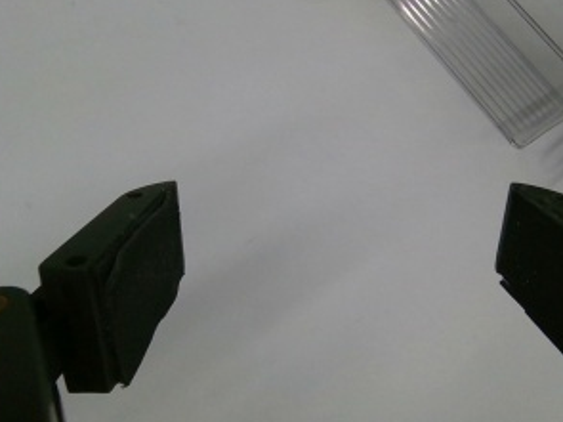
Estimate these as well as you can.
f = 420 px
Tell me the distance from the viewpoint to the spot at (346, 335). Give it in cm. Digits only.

22.3

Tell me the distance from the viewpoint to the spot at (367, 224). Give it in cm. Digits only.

25.4

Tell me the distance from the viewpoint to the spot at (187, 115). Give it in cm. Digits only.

25.5

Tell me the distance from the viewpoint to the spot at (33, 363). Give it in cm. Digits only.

5.8

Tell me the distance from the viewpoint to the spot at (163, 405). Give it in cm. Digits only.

19.1

